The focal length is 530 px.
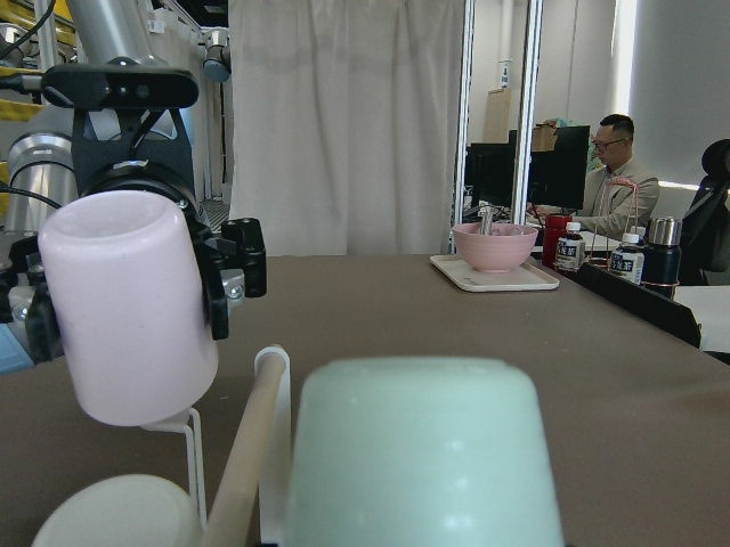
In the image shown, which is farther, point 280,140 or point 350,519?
point 280,140

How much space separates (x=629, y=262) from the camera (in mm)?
1088

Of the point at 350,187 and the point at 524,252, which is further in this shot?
the point at 350,187

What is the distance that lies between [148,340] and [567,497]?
37.9 centimetres

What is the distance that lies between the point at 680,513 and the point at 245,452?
398 millimetres

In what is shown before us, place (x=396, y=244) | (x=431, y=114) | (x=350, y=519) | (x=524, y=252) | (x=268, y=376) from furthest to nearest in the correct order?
(x=396, y=244), (x=431, y=114), (x=524, y=252), (x=268, y=376), (x=350, y=519)

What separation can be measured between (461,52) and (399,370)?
1941 millimetres

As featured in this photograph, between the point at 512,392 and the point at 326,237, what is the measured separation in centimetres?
185.1

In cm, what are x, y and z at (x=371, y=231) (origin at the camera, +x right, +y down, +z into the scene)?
(1.8, -15.2, 200.3)

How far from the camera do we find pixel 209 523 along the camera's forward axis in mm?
174

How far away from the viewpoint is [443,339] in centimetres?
81.8

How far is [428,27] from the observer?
184.1cm

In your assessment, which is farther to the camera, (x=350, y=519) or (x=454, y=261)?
(x=454, y=261)

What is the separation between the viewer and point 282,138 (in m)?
1.897

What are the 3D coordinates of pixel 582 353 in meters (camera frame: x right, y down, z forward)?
(0.313, 0.119, 0.764)

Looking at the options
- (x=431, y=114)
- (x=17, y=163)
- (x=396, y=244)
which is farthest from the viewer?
(x=396, y=244)

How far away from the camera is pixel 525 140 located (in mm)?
1358

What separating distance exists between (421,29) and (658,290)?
4.020ft

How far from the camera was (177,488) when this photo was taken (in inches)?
8.14

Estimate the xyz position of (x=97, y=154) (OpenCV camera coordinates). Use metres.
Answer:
(-0.180, -0.079, 0.353)

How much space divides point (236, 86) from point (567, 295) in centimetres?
137.7

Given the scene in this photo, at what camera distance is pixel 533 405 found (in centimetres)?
12.3

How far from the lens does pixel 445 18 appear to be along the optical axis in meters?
1.840
